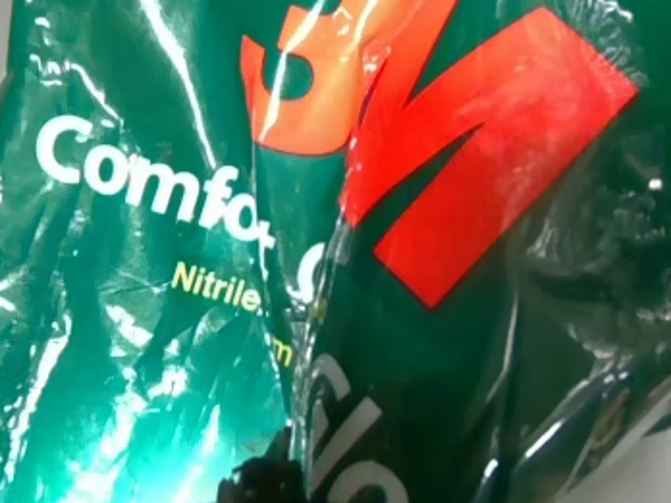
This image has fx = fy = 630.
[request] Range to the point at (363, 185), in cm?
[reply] 12.6 cm
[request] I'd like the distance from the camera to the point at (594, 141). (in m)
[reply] 0.119 m
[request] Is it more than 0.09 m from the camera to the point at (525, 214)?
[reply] yes
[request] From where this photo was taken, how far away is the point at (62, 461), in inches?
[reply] 5.3 in
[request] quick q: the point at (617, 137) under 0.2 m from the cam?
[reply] yes
